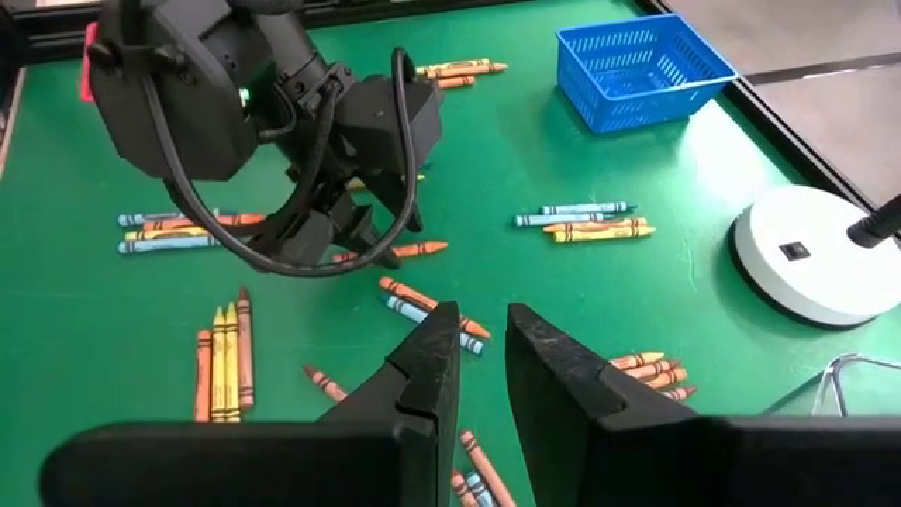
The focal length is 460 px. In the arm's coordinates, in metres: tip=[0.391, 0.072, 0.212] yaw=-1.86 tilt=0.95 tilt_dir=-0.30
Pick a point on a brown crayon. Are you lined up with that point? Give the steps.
Brown crayon: at (468, 438)
Going straight down, the gripper lands at: (459, 470)
Gap right in the picture ≈ 0.005 m
Gap up in the picture ≈ 0.018 m
Picture right, in the arm's axes = (cos(yaw), sin(yaw)) = (cos(-1.86), sin(-1.86)) = (-0.285, -0.958)
Picture up, in the arm's axes = (-sin(yaw), cos(yaw)) = (0.958, -0.285)
Move = gap right × picture right + gap up × picture up = 0.005 × (-0.285, -0.958) + 0.018 × (0.958, -0.285) = (0.016, -0.010) m
Target = tip + move = (0.391, 0.072) + (0.016, -0.010) = (0.407, 0.062) m
Distance to move = √(0.016² + (-0.010)²) = 0.019 m
Lined up (within 0.02 m)? 0.019 < 0.02, so yes
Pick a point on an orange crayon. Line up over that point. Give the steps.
Orange crayon: at (392, 286)
Going straight down, the gripper lands at: (459, 470)
Gap right in the picture ≈ -0.051 m
Gap up in the picture ≈ 0.128 m
Picture right, in the arm's axes = (cos(yaw), sin(yaw)) = (cos(-1.86), sin(-1.86)) = (-0.285, -0.958)
Picture up, in the arm's axes = (-sin(yaw), cos(yaw)) = (0.958, -0.285)
Move = gap right × picture right + gap up × picture up = -0.051 × (-0.285, -0.958) + 0.128 × (0.958, -0.285) = (0.137, 0.012) m
Target = tip + move = (0.391, 0.072) + (0.137, 0.012) = (0.528, 0.084) m
Distance to move = √(0.137² + 0.012²) = 0.138 m
Already lined up (within 0.02 m)? 0.138 ≥ 0.02, so no
